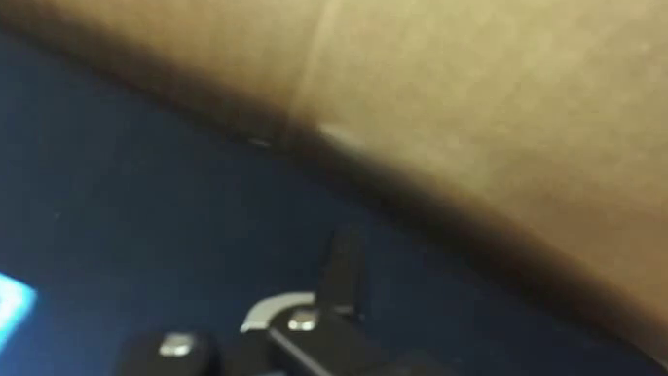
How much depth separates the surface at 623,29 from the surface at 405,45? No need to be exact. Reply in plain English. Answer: 3 centimetres.
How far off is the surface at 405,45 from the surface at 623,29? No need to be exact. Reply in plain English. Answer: 5 centimetres or so.
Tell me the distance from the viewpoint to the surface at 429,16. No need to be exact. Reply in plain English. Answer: Looks like 14 centimetres.
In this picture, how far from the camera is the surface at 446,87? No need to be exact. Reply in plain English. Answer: I'd say 16 centimetres.
